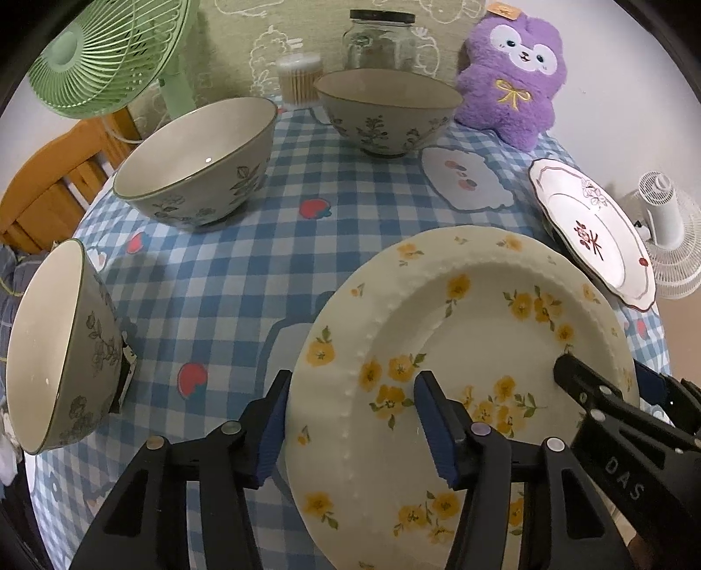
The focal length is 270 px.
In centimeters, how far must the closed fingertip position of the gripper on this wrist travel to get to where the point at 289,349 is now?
3.7

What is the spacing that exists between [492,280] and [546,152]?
28.7cm

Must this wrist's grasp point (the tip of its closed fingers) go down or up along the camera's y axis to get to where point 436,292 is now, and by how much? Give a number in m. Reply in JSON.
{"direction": "up", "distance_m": 0.041}

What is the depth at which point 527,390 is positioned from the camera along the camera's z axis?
0.122 m

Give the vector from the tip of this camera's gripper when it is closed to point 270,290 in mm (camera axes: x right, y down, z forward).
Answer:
(-49, -44, 25)

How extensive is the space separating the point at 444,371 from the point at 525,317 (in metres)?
0.061

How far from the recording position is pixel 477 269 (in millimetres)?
130

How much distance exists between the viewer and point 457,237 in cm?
13.3

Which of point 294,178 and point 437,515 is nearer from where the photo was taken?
point 437,515

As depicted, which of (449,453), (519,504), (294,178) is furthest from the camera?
(294,178)

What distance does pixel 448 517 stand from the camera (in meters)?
0.092

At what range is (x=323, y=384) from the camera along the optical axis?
0.102m

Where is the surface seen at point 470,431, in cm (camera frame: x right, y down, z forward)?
(3.7, 3.9, 7.2)

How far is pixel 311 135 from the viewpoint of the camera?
0.236 metres

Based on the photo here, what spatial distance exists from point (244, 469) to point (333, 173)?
213 mm

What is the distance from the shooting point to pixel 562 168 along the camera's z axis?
0.192 m

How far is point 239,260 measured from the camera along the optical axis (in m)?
0.166

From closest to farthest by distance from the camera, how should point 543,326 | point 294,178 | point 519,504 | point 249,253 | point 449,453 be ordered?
point 449,453, point 519,504, point 543,326, point 249,253, point 294,178

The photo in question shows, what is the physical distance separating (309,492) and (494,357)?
113 millimetres

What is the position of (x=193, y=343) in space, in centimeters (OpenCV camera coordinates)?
(-9.6, 2.2, 14.0)

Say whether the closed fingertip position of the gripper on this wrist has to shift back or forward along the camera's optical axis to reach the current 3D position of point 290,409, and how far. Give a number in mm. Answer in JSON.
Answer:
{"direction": "back", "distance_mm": 33}

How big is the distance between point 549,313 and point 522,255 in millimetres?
39

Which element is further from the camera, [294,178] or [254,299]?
[294,178]

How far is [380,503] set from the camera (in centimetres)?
8.7

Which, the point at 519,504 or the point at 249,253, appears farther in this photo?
the point at 249,253

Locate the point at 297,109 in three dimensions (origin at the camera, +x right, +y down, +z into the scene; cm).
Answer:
(-6.9, -24.3, 26.3)

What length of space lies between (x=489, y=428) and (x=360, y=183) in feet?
0.623
